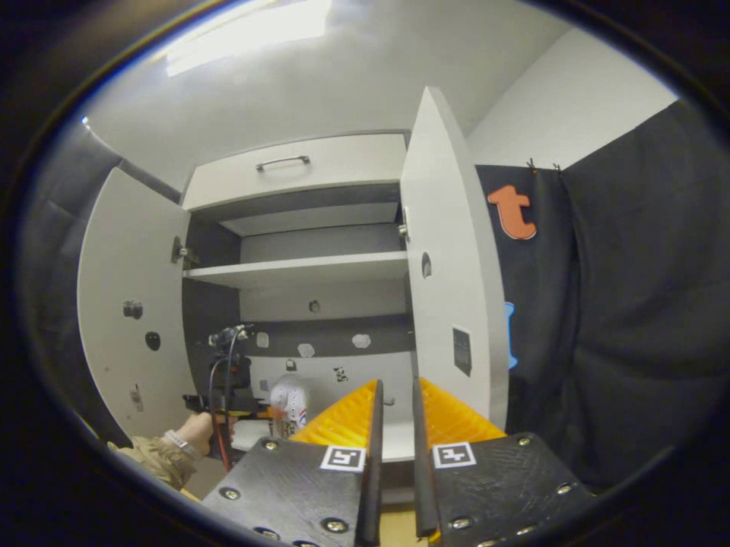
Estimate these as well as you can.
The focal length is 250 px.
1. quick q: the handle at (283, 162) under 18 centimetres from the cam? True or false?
false
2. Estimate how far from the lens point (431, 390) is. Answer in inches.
about 4.8 inches
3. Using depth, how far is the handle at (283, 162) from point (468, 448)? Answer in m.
about 0.555 metres
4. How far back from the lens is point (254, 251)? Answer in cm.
about 69.3 centimetres
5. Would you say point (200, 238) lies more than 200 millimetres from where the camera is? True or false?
true
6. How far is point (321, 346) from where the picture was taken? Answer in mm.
about 651 millimetres
